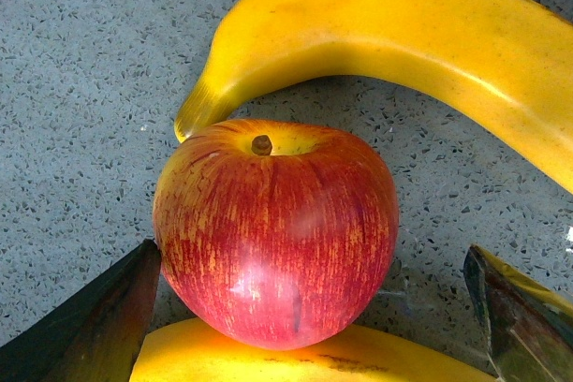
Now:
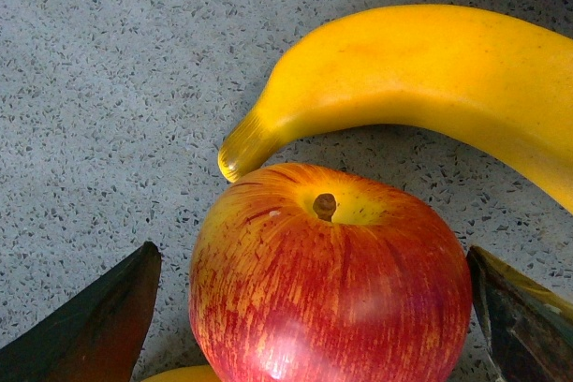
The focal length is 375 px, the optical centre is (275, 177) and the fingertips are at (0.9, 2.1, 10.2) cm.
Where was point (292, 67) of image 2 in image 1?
[230, 33]
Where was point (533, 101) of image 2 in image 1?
[446, 37]
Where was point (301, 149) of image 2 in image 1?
[253, 111]
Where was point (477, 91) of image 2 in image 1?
[398, 34]
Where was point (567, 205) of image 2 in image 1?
[492, 128]
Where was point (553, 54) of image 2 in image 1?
out of view
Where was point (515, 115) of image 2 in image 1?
[433, 52]
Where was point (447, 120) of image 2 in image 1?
[377, 64]
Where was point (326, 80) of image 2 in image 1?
[262, 41]
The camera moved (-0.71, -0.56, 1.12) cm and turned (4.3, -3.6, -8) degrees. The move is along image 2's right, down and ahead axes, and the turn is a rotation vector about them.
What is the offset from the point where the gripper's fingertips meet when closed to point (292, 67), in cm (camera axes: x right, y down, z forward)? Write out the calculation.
In image 1: (230, 33)
Lens distortion: small
Corrected for the turn = (230, 33) rotated by (-4.3, 3.6, 8) degrees = (272, 62)
Shift in x = 272 - 292 = -20 px
Pixels from centre = 272 - 275 = -3 px
Depth = (focal length · move right - pixels from centre · move ahead) / shift = (375 · (-0.71) - (-3) · 1.12) / (-20) = (-266.25 - (-3.36)) / (-20) = -262.89 / (-20) = 13.1 cm
Right of the camera = (x - centre x) · depth / focal length = (292 - 275) · 13.1 / 375 = 0.6 cm
Down from the camera = (y - centre y) · depth / focal length = (67 - 177) · 13.1 / 375 = -3.8 cm
From the fingertips = (right, down, depth) - fingertips = (0.6, -3.8, 13.1) - (0.9, 2.1, 10.2) = (-0.3, -5.9, 2.9) cm
Between the fingers? no
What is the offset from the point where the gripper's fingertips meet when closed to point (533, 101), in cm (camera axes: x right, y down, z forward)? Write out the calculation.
In image 1: (446, 37)
Lens distortion: small
Corrected for the turn = (446, 37) rotated by (-4.3, 3.6, 8) degrees = (487, 91)
Shift in x = 487 - 533 = -46 px
Pixels from centre = 487 - 275 = 212 px
Depth = (focal length · move right - pixels from centre · move ahead) / shift = (375 · (-0.71) - 212 · 1.12) / (-46) = (-266.25 - 237.44) / (-46) = -503.69 / (-46) = 10.9 cm
Right of the camera = (x - centre x) · depth / focal length = (533 - 275) · 10.9 / 375 = 7.5 cm
Down from the camera = (y - centre y) · depth / focal length = (101 - 177) · 10.9 / 375 = -2.2 cm
From the fingertips = (right, down, depth) - fingertips = (7.5, -2.2, 10.9) - (0.9, 2.1, 10.2) = (6.6, -4.3, 0.7) cm
Between the fingers? no
